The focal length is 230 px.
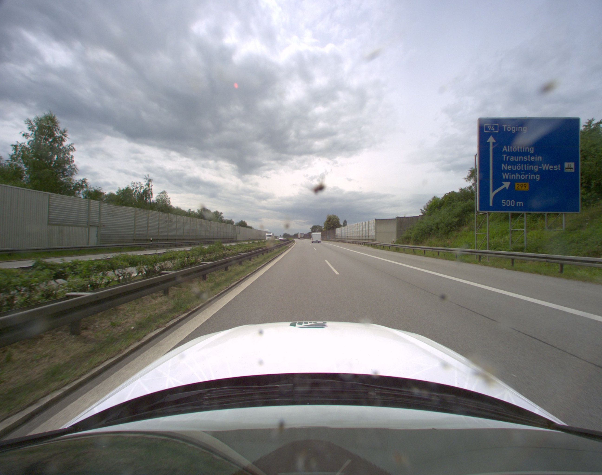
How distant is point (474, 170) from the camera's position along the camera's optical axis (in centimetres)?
1395

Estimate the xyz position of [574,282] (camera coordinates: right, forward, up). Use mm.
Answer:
(8418, 7051, -1432)

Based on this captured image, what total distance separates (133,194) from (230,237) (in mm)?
21236

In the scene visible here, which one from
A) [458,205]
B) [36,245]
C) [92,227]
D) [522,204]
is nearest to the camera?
[522,204]

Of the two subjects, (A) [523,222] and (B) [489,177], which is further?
(A) [523,222]

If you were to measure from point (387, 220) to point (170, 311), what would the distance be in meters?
33.7

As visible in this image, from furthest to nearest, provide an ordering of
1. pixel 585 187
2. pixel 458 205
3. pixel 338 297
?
pixel 458 205 → pixel 585 187 → pixel 338 297

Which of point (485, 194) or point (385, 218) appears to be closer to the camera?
point (485, 194)

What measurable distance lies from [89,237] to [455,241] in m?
33.0

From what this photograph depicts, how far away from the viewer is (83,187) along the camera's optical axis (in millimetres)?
24535

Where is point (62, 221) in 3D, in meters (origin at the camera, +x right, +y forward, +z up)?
(-18.94, 17.58, 1.12)

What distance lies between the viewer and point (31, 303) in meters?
2.91

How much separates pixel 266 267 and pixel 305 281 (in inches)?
175

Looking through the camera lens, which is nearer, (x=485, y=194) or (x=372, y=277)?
(x=372, y=277)

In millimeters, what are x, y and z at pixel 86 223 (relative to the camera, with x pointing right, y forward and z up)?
(-18868, 19415, 1072)

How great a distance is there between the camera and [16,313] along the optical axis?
8.54 feet

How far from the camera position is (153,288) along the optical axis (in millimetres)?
4318

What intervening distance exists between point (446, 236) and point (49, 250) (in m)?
32.3

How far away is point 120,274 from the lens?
15.6ft

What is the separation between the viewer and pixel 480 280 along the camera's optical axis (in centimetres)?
774

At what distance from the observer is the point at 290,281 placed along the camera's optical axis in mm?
7875

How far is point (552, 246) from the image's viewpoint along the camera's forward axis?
40.4ft

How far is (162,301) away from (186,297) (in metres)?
0.46
